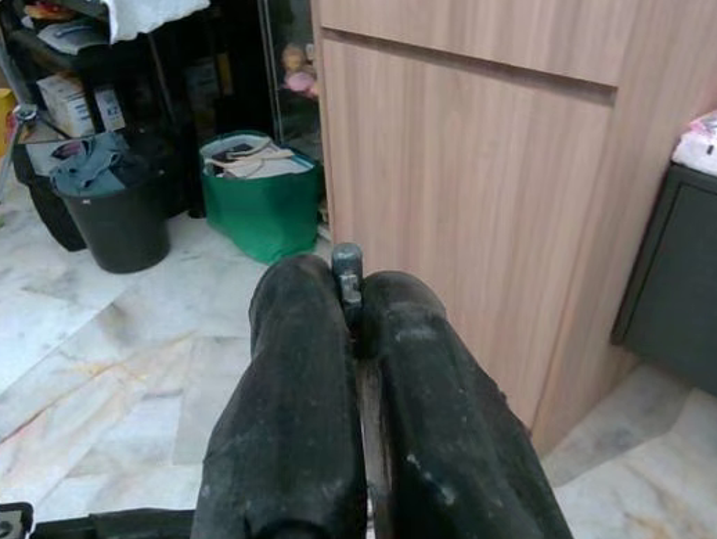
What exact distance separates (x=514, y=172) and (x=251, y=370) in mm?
803

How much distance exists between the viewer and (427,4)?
0.829 m

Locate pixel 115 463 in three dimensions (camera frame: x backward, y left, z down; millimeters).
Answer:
(-1114, 509, 404)

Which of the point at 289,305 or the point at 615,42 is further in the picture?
the point at 615,42

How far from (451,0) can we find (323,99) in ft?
1.124

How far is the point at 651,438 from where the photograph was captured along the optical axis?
44.34 inches

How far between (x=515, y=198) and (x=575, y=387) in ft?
1.210

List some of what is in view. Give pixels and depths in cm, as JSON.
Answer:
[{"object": "keys", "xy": [348, 265], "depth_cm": 9.8}]

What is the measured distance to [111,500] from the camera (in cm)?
104.1

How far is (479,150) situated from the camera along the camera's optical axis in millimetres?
854

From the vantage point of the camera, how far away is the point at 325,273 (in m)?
0.093

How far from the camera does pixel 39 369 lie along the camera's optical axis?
1342mm

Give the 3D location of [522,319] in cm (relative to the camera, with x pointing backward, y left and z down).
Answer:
(-90.8, -26.2, 8.1)

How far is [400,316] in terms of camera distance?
0.256 ft

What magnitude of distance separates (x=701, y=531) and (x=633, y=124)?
0.723 meters

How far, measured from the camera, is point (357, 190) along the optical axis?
109.9 centimetres

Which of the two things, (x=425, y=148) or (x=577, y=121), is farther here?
(x=425, y=148)
